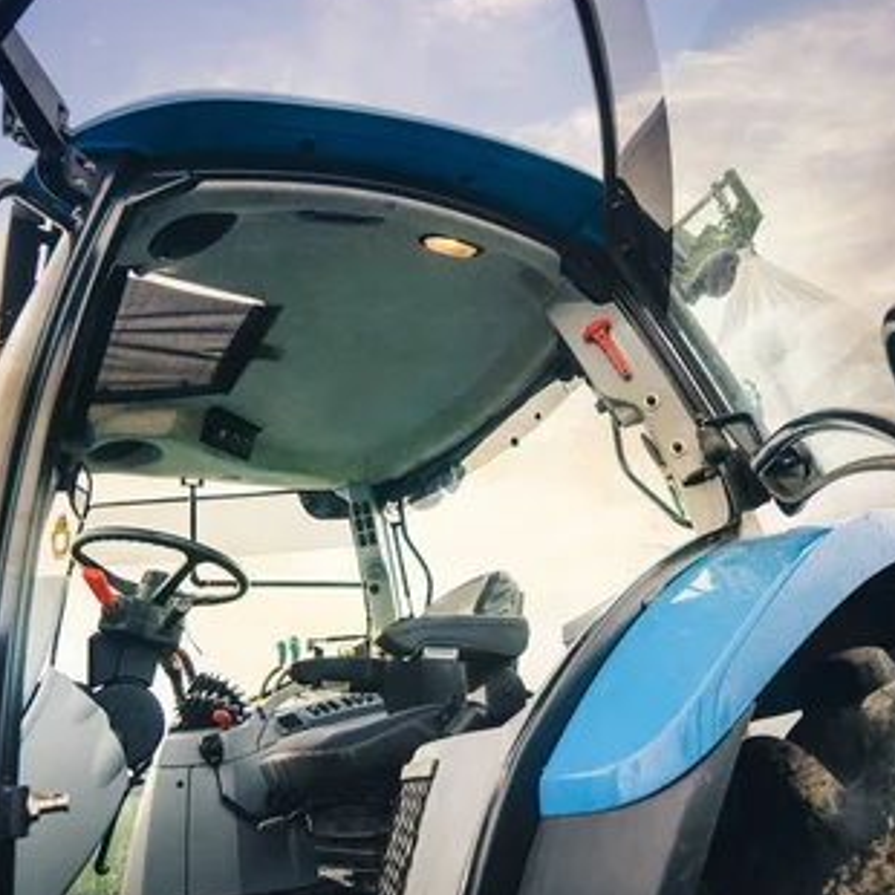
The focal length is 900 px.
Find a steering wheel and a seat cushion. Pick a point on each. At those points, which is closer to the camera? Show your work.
Steering wheel: at (177, 578), depth ≈ 236.0 cm
Seat cushion: at (347, 754), depth ≈ 196.0 cm
Compare the depths: 196.0 < 236.0
Closer to the camera: seat cushion
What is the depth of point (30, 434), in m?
1.297
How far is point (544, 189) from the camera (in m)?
1.558
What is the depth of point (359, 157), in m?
1.543
